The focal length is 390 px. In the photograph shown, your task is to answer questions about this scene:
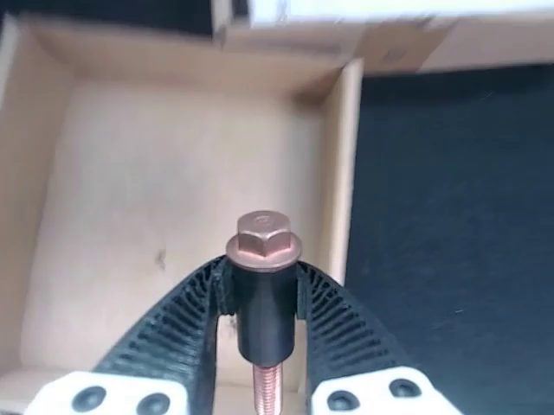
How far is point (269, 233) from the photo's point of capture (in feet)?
0.352

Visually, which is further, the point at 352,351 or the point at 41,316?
the point at 41,316

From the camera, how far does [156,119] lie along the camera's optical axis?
0.697 ft

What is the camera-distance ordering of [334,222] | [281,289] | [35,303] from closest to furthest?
[281,289] → [334,222] → [35,303]

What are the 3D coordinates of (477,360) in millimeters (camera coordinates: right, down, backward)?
(96, 76, -196)

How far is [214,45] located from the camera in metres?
0.171

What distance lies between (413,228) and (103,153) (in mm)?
169

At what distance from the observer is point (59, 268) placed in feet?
0.652

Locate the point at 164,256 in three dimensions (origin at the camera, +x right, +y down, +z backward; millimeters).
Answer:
(-62, 25, -201)

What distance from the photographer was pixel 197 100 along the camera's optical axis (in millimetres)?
212

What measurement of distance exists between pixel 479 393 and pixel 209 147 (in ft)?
0.609

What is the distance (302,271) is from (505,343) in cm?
13.7

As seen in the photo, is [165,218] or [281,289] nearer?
[281,289]

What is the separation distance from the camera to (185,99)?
212mm

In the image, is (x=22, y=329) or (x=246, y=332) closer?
(x=246, y=332)

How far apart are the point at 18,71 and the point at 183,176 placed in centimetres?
8.6

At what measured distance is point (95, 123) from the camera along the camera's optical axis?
0.696 feet

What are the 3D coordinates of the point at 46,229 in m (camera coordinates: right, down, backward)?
(-0.122, 0.011, -0.200)

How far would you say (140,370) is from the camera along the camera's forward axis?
0.080 meters

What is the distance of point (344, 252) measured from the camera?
0.668 feet

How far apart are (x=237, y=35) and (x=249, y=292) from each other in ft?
0.371

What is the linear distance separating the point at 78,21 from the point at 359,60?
163 mm

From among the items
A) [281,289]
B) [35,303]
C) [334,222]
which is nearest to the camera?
[281,289]
